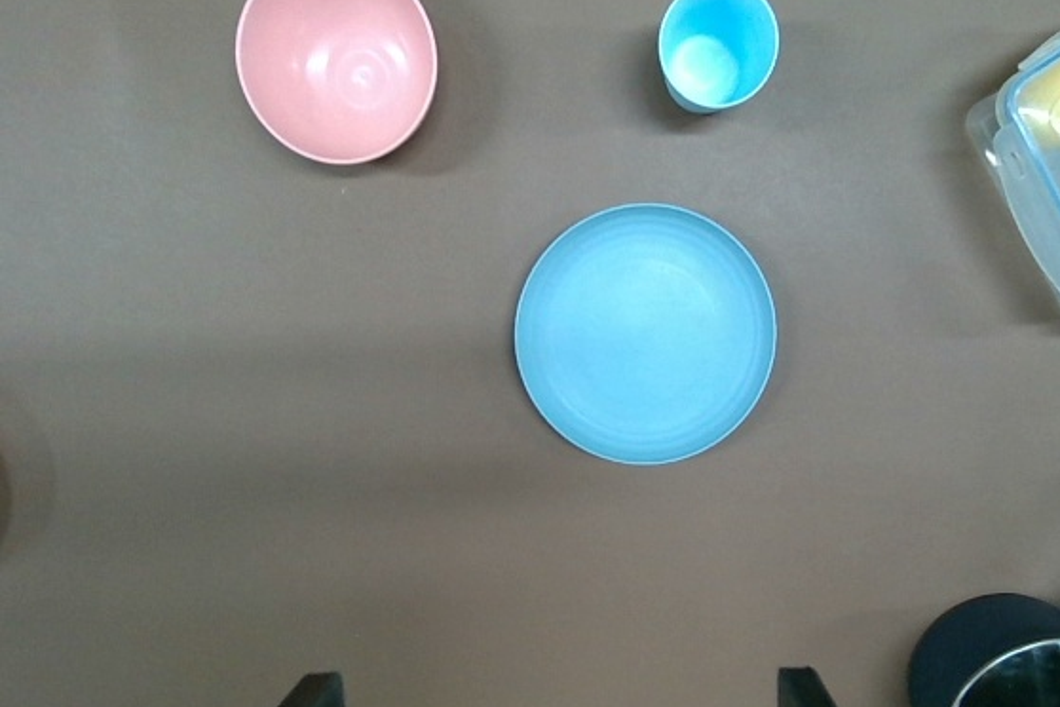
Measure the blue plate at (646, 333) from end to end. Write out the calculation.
Physical span: about 20.3 cm
Edges: (513, 334), (776, 334)
Span in the image = 776 - 513 = 263 px
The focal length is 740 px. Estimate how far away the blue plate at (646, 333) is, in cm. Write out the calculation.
Depth = focal length * physical span / span in the image = 740 * 20.3 / 263 = 57.1 cm
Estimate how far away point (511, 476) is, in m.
0.607
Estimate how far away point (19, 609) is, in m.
0.634
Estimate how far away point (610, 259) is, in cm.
56.9
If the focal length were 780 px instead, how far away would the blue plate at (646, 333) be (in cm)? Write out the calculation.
Depth = focal length * physical span / span in the image = 780 * 20.3 / 263 = 60.2 cm
